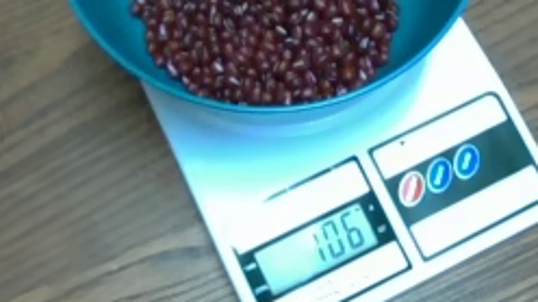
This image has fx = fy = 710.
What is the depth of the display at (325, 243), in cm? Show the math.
Physical size ≈ 5.3 cm
Edge pixels: (262, 275), (369, 222)
Apparent size = √((369 − 262)² + (275 − 222)²) = 119 px
Distance from the camera = focal length × physical size / apparent size = 710 × 5.3 / 119 = 31.6 cm
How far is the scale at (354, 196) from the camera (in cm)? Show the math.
Physical size ≈ 15.2 cm
Edge pixels: (207, 223), (500, 82)
Apparent size = √((500 − 207)² + (223 − 82)²) = 325 px
Distance from the camera = focal length × physical size / apparent size = 710 × 15.2 / 325 = 33.2 cm
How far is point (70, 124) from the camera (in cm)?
35.1
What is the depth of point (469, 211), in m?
0.319
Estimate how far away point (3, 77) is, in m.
0.359
